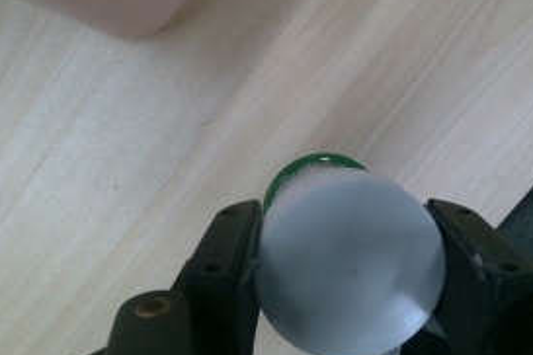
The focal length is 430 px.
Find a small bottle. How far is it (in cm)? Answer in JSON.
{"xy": [352, 260], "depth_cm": 8.8}
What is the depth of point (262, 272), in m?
0.088
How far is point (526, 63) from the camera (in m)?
0.204
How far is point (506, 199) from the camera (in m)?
0.221
